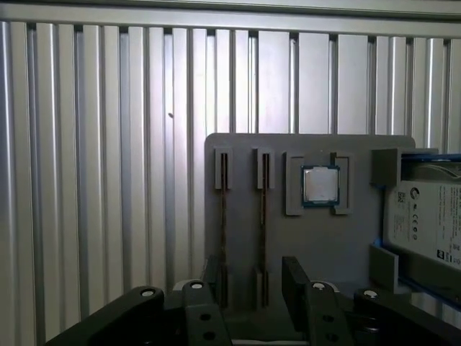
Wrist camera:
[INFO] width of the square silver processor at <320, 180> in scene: 3.3 cm
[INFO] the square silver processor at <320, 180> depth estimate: 25.9 cm
